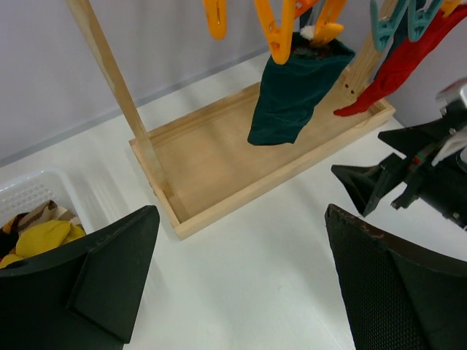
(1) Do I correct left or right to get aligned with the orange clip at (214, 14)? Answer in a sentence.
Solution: With the gripper as reference, the orange clip at (214, 14) sits to the left.
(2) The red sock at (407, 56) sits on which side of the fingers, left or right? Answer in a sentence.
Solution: In the photo, the red sock at (407, 56) is found to the right of the gripper.
